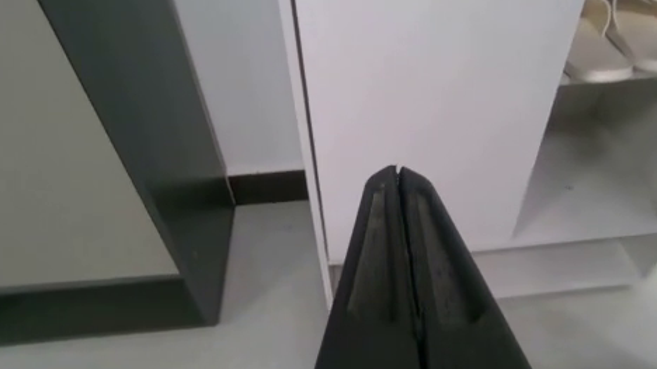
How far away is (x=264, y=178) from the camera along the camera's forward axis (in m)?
0.798

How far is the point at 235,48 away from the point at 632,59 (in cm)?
47.9

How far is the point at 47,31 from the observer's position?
13.98 inches

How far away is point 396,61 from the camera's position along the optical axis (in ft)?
1.240

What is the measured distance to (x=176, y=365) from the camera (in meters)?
0.618

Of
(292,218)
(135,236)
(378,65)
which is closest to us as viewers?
(378,65)

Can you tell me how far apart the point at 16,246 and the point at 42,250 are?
2.5cm

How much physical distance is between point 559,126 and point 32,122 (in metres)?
0.663

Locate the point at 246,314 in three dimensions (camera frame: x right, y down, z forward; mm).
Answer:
(-117, 189, 665)

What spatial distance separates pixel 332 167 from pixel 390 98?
0.095 metres

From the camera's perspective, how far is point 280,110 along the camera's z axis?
2.333 feet

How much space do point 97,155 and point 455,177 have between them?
0.345 meters

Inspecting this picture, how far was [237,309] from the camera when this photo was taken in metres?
0.674

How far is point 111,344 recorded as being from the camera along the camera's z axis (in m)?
0.647

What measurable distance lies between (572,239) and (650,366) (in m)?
0.205

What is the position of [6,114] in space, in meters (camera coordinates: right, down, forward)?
(-0.267, -0.058, 0.402)

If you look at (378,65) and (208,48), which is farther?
(208,48)

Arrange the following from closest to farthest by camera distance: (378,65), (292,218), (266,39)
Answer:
(378,65) → (266,39) → (292,218)

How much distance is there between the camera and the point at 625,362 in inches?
22.10

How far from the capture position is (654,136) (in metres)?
0.559

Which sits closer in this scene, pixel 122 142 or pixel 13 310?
pixel 122 142

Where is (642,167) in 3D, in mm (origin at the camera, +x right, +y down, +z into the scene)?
(422, -23, 587)

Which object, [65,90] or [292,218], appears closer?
[65,90]
